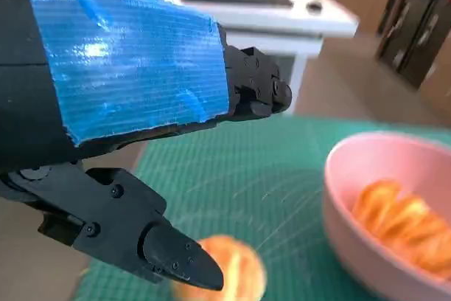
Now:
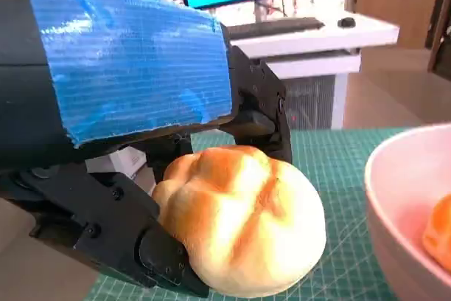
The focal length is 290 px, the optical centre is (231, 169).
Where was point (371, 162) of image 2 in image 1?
[330, 157]
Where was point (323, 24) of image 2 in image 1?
[293, 3]
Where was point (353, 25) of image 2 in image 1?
[320, 11]
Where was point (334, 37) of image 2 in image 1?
[303, 21]
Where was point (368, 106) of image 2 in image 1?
[320, 85]
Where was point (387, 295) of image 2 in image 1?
[324, 248]
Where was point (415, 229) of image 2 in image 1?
[348, 205]
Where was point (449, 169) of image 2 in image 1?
[377, 164]
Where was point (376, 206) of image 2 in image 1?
[330, 191]
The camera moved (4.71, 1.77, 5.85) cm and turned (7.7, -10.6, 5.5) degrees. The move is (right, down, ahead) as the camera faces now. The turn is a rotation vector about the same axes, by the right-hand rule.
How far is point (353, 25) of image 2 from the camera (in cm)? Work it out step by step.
Match in image 1: (320, 11)
Lens distortion: small
Corrected for the turn = (320, 11) rotated by (-7.7, 10.6, -5.5) degrees = (360, 39)
Parallax in y = 39 - 25 = 14 px
Pixels from centre = 39 - 169 = -130 px
Depth = (focal length * move down - pixels from centre * move ahead) / parallax = (290 * 1.77 - (-130) * 5.85) / 14 = (513.3 - (-760.5)) / 14 = 1273.8 / 14 = 91.0 cm
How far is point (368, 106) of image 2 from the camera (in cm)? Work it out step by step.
Match in image 1: (320, 85)
Lens distortion: small
Corrected for the turn = (320, 85) rotated by (-7.7, 10.6, -5.5) degrees = (372, 110)
Parallax in x = 372 - 368 = 4 px, too small to triangulate
Depth ~ 214.9 cm
